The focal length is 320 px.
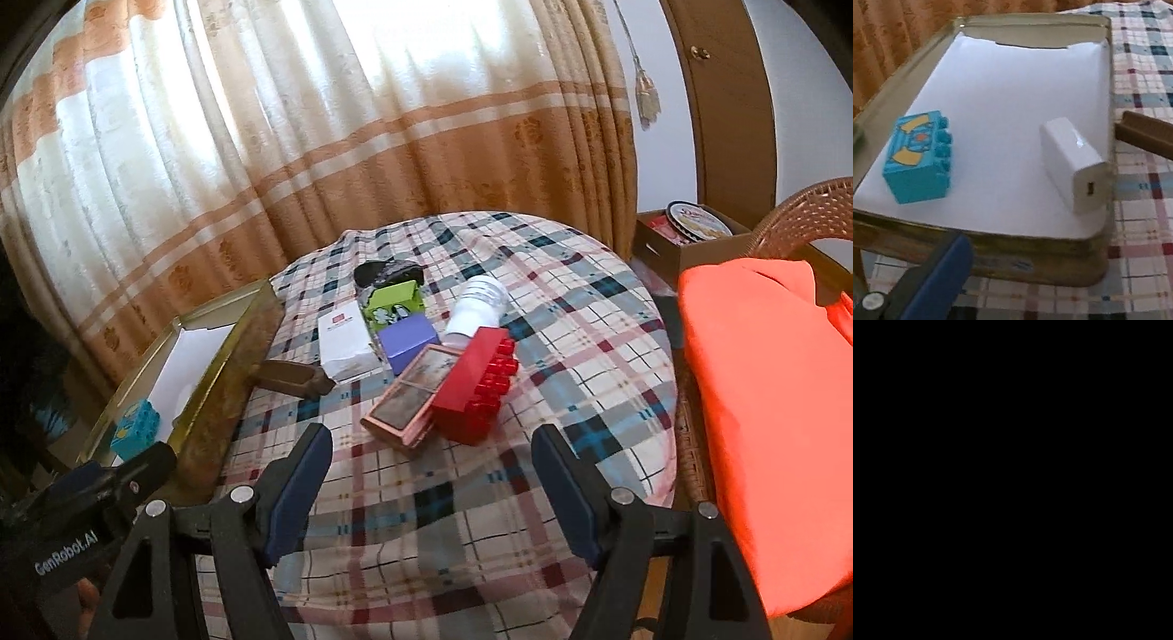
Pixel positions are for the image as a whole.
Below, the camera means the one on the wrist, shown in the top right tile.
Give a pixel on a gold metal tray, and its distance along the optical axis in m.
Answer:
[853,147], 0.232 m

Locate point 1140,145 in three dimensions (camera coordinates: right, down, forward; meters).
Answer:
(0.100, -0.011, 0.234)

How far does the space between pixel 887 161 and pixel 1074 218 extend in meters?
0.131

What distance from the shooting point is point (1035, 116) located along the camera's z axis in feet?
0.890

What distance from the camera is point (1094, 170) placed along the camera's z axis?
0.554 feet

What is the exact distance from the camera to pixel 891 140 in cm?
22.5

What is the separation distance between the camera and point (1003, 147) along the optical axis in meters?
0.247

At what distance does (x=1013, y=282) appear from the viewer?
0.175 meters

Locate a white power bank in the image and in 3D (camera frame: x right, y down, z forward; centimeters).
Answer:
(1073, 170), at (3.2, 0.6, 16.8)

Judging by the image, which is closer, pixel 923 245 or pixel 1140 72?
pixel 923 245

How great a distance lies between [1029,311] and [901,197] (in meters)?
0.118

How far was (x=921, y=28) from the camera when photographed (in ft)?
2.342

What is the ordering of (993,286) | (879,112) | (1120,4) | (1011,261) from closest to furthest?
(1011,261), (993,286), (879,112), (1120,4)

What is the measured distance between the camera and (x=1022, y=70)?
1.091 feet

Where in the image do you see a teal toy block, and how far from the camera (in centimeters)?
(917, 160), 20.6 centimeters

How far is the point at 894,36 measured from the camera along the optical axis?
0.776 m

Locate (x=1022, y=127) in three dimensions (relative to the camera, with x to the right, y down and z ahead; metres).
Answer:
(0.008, -0.027, 0.262)

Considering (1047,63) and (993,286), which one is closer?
(993,286)

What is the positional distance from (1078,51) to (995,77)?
0.335 ft

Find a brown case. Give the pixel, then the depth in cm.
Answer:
[1170, 142], 21.5 cm

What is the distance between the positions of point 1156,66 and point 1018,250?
0.277 metres
